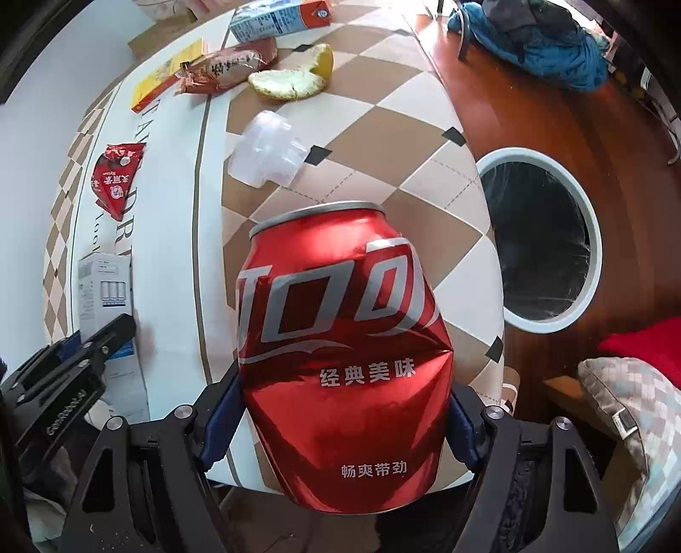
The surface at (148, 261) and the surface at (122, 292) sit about 39 millimeters from each other.
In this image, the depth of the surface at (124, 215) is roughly 168 millimeters.
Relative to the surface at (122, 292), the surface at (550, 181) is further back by 119 millimeters.
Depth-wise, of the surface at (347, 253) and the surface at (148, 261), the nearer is the surface at (347, 253).
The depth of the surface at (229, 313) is 142 millimeters.
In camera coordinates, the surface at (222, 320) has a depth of 142 millimeters.
